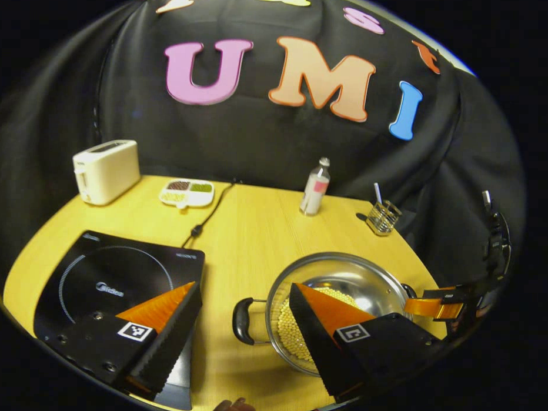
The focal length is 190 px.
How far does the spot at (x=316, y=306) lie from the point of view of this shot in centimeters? 11 centimetres
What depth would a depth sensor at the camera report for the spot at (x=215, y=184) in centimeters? 61 centimetres
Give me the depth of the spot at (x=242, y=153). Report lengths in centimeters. 60 centimetres
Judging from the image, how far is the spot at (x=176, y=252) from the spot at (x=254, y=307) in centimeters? 16 centimetres
